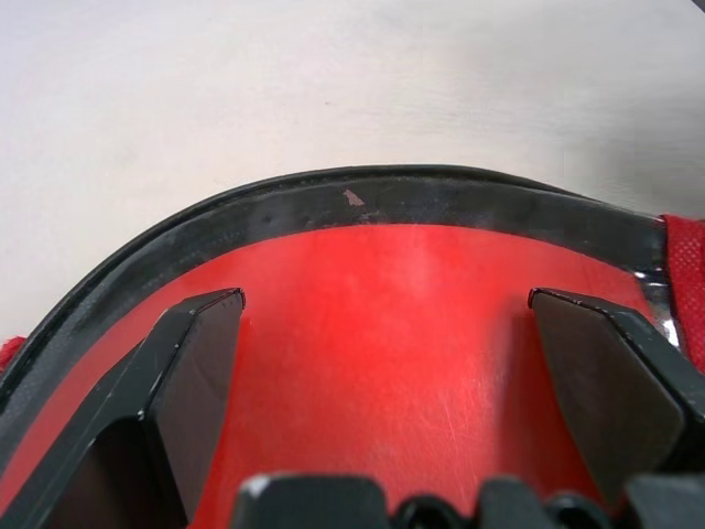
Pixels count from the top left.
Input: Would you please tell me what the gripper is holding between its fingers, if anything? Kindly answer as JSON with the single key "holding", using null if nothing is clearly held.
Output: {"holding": null}
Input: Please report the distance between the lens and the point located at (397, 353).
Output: 0.103 m
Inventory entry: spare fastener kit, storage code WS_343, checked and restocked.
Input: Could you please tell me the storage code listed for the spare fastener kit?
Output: The storage code is WS_343.
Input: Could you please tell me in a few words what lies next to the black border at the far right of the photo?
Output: Red textured fabric
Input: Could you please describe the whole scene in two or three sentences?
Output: A smooth red item with a curved, glossy black border fills the lower part of the view, with bits of red textured fabric at its left and right edges. Behind it is a plain, pale surface. Two dark gripper fingers reach in from the lower left and lower right, spread apart over the red area.
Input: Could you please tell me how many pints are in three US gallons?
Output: 24 US pints
